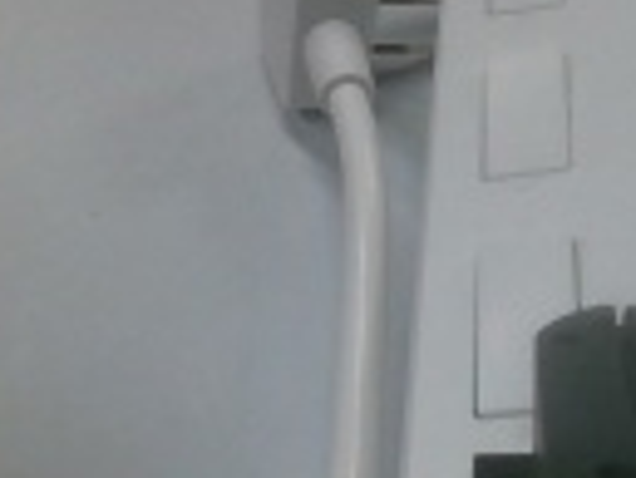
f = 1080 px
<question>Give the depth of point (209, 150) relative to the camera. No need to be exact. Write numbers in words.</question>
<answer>twenty-three centimetres</answer>
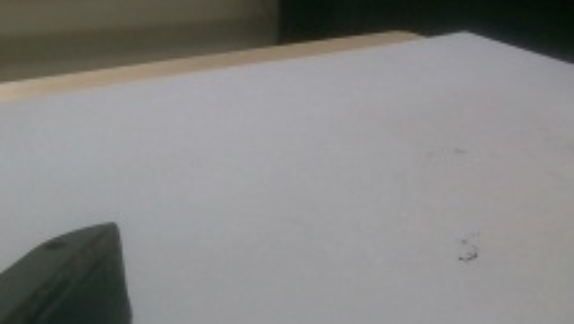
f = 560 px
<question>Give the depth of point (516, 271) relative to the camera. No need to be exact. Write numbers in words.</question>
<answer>twenty-six centimetres</answer>
